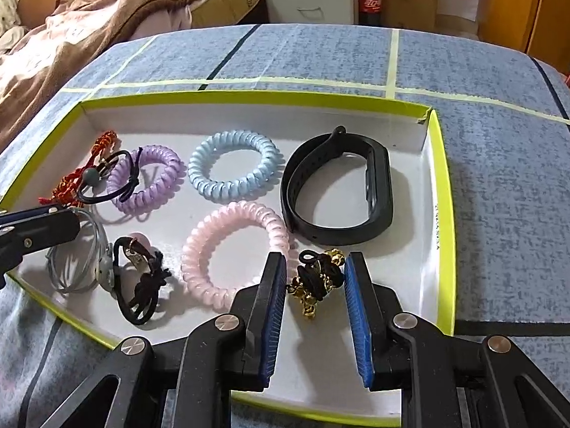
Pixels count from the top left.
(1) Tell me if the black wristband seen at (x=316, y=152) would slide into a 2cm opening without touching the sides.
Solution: no
